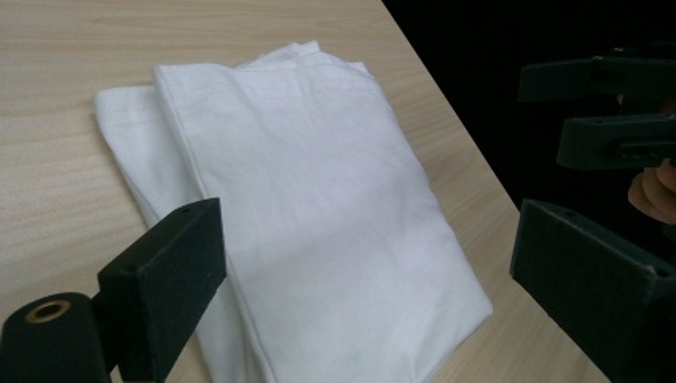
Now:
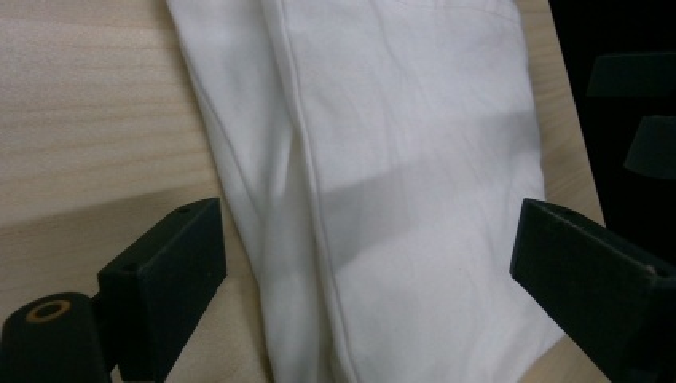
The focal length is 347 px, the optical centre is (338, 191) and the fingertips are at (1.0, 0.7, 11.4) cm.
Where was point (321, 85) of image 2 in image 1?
[213, 164]
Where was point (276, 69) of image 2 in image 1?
[183, 161]
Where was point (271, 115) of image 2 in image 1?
[185, 191]
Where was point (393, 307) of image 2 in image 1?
[299, 309]
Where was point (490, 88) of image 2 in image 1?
[363, 139]
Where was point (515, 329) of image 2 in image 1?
[431, 318]
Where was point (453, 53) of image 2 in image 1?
[325, 122]
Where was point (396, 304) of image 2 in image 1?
[302, 307]
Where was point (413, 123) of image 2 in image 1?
[300, 178]
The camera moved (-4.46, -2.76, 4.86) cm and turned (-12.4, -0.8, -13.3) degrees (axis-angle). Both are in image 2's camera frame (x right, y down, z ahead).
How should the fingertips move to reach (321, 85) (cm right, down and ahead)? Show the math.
Same point in image 1: (213, 164)
Lens distortion: small
Without the rotation = (213, 164) rotated by (12.4, 0.8, 13.3) degrees = (231, 57)
Shift in x = 231 - 321 = -90 px
Pixels from centre = 231 - 338 = -107 px
Depth = (focal length * move right - pixels from centre * move ahead) / shift = (347 * (-4.46) - (-107) * 4.86) / (-90) = (-1547.62 - (-520.02)) / (-90) = -1027.6 / (-90) = 11.4 cm
Right of the camera = (x - centre x) * depth / focal length = (321 - 338) * 11.4 / 347 = -0.6 cm
Down from the camera = (y - centre y) * depth / focal length = (85 - 191) * 11.4 / 347 = -3.5 cm
Offset = (right, down, depth) - fingertips = (-0.6, -3.5, 11.4) - (1.0, 0.7, 11.4) = (-1.6, -4.2, 0.0) cm
Between the fingers? no
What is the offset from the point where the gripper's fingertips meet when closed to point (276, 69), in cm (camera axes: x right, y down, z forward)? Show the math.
Same point in image 1: (183, 161)
Lens distortion: small
Without the rotation = (183, 161) rotated by (12.4, 0.8, 13.3) degrees = (201, 47)
Shift in x = 201 - 276 = -75 px
Pixels from centre = 201 - 338 = -137 px
Depth = (focal length * move right - pixels from centre * move ahead) / shift = (347 * (-4.46) - (-137) * 4.86) / (-75) = (-1547.62 - (-665.82)) / (-75) = -881.8 / (-75) = 11.8 cm
Right of the camera = (x - centre x) * depth / focal length = (276 - 338) * 11.8 / 347 = -2.1 cm
Down from the camera = (y - centre y) * depth / focal length = (69 - 191) * 11.8 / 347 = -4.1 cm
Offset = (right, down, depth) - fingertips = (-2.1, -4.1, 11.8) - (1.0, 0.7, 11.4) = (-3.1, -4.8, 0.4) cm
Between the fingers? no
